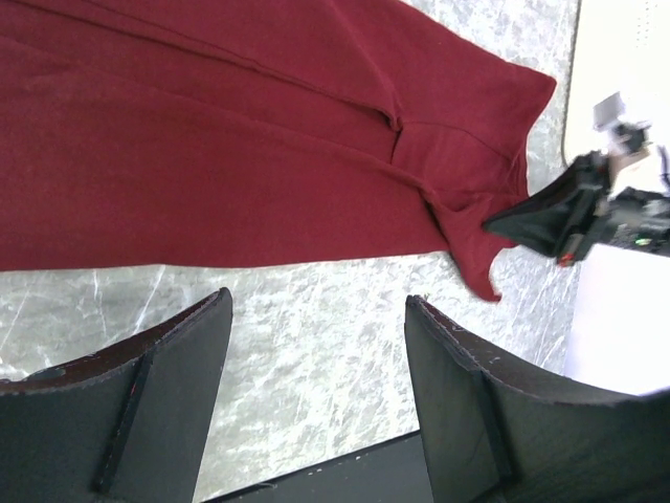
* **3D dist point 311,389 to point 18,134:** 291 millimetres.
* **point 127,33/point 240,59 closer to camera:** Point 127,33.
* **point 97,337 camera range:** 260 millimetres.
* **point 87,276 distance from lens:** 252 millimetres.
* **range point 127,33 to point 291,460:** 361 millimetres.
* **distance from camera to point 311,389:** 381 millimetres.
* **measured distance point 240,59 to point 87,276:** 179 millimetres.
* **camera proximity point 18,134 vs point 291,460:** Point 18,134.
